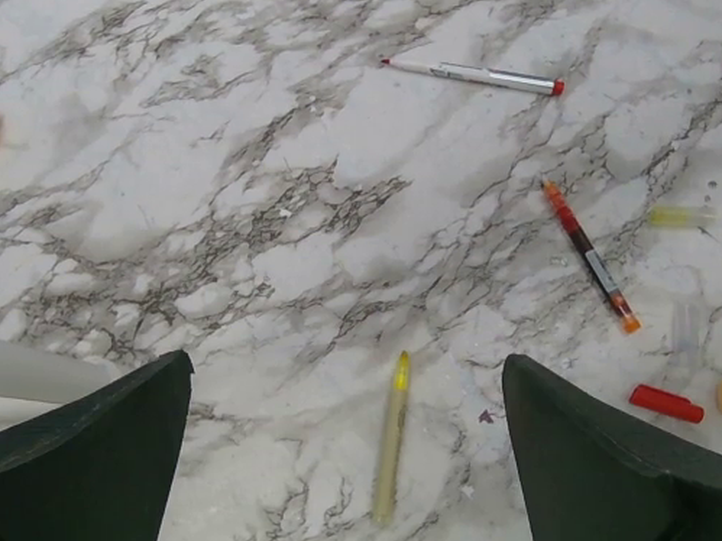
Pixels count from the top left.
Depth to the red-orange pen near (x=591, y=256), please. Measure in cm. Digits only. Answer: 36.9
Distance from camera to the whitish pen near (x=472, y=75) minus distance to the yellow pen near (x=392, y=437): what is it (cm)? Digits only. Answer: 7.5
Judging by depth only, is point (x=290, y=411) nearer to the viewer than point (x=161, y=135)? Answer yes or no. Answer: yes
Point (x=0, y=415) vs point (x=161, y=444), which is nearer the lens? Answer: point (x=161, y=444)
